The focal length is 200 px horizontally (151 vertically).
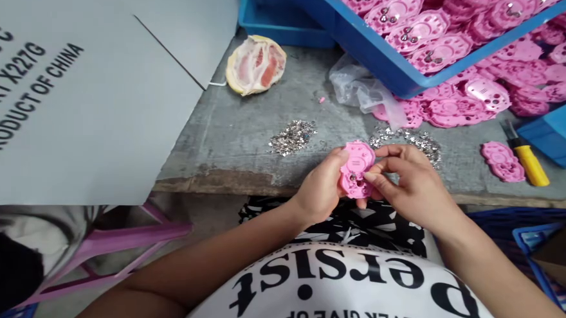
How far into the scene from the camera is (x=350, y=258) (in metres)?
0.18

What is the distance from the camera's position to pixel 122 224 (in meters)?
1.09

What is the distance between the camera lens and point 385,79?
338 mm

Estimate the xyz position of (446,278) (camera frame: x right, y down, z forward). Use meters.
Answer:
(0.151, 0.146, 0.162)

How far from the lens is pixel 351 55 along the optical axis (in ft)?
1.17

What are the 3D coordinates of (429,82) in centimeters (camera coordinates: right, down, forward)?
(20.7, -14.4, 25.7)

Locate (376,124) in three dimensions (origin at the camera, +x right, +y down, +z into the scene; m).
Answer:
(0.173, -0.084, 0.352)

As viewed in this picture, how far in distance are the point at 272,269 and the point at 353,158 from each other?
0.18 metres

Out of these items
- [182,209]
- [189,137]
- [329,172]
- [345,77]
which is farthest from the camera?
[182,209]

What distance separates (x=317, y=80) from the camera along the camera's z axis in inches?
15.91

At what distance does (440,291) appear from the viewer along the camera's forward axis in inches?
5.96

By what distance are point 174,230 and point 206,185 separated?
782mm

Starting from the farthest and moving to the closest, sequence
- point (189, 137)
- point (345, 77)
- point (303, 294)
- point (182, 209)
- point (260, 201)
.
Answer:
point (182, 209), point (260, 201), point (189, 137), point (345, 77), point (303, 294)

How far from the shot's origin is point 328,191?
20.7 centimetres

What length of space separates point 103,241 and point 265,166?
693mm

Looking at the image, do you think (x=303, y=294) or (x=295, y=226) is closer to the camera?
(x=303, y=294)

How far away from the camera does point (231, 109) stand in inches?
15.74

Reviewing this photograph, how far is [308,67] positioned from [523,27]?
13.31 inches

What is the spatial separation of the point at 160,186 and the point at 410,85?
47.0 cm

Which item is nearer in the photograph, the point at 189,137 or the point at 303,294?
the point at 303,294

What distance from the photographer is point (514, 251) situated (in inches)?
19.38

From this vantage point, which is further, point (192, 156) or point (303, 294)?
point (192, 156)

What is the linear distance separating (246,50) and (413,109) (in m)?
0.34
